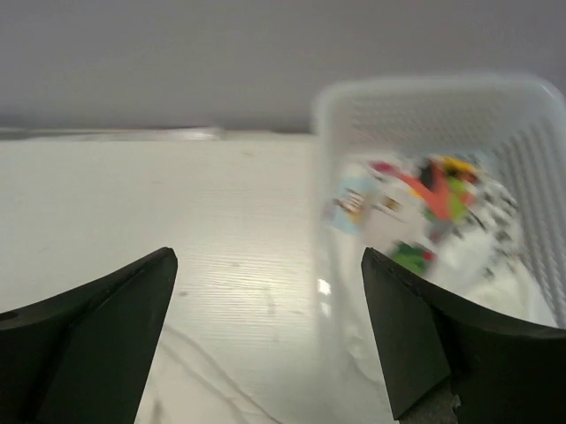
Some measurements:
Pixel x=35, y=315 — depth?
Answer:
The depth is 7.4 centimeters.
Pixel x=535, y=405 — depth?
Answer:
The depth is 5.3 centimeters.
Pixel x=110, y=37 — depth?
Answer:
The depth is 35.0 centimeters.
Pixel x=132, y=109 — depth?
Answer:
The depth is 46.9 centimeters.
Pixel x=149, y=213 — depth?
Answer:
The depth is 46.3 centimeters.
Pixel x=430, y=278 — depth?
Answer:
The depth is 27.6 centimeters.
